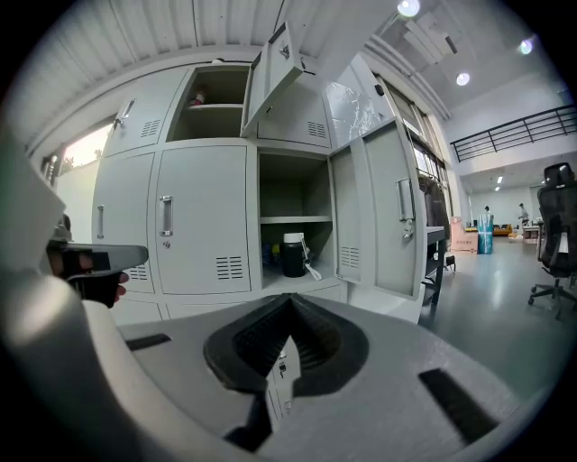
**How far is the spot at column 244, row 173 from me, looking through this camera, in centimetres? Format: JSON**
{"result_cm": 35.6}

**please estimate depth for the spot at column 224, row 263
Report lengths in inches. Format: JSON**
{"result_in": 13.2}

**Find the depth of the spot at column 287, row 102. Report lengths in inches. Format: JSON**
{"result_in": 15.6}

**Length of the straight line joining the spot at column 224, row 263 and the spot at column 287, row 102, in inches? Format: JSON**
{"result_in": 23.0}

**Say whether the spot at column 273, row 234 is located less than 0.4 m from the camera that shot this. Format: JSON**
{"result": false}

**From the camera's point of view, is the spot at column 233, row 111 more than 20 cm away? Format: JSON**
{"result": true}

